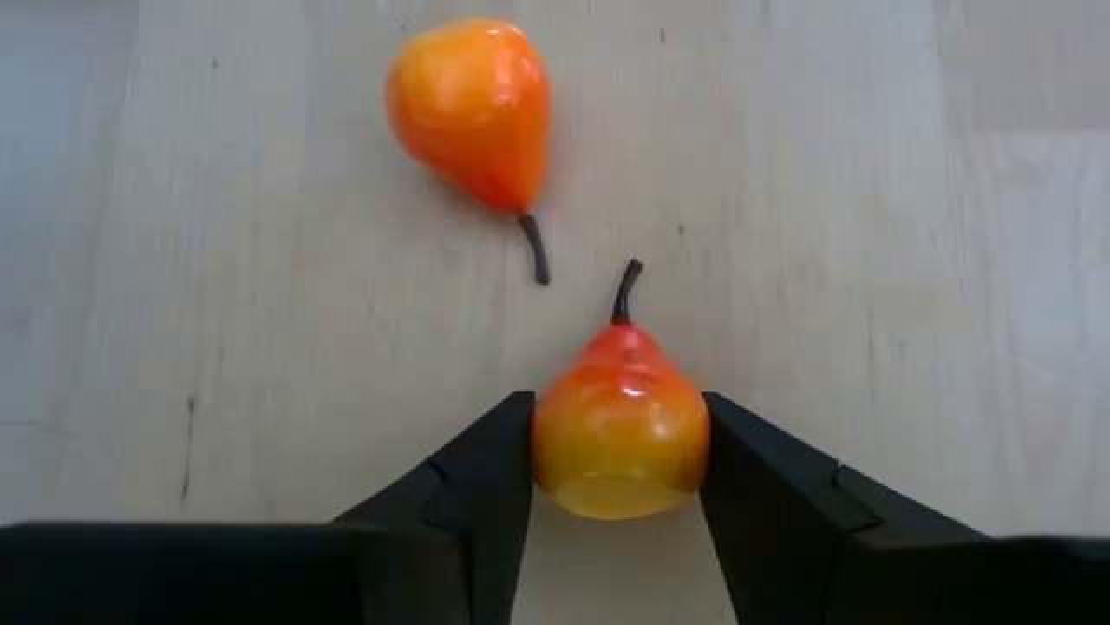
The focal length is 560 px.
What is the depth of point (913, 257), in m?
0.11
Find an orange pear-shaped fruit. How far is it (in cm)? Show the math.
Pixel: (621, 414)
Endpoints: (573, 366), (706, 453)
Size in pixels = √((706 − 573)² + (453 − 366)²) = 159 px
Physical size ≈ 2.5 cm
Depth = focal length × physical size / size in pixels = 560 × 2.5 / 159 = 8.8 cm
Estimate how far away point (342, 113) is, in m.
0.13
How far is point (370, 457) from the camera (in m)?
0.11
